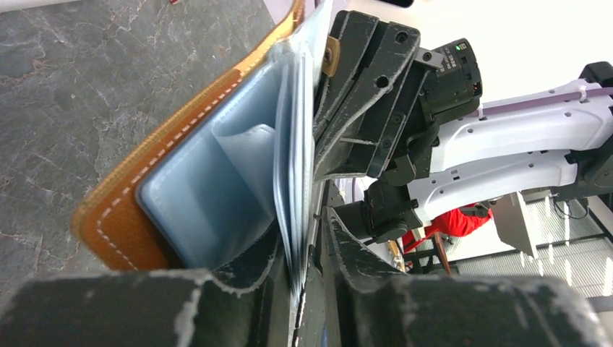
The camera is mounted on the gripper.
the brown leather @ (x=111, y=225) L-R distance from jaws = Left 54 mm
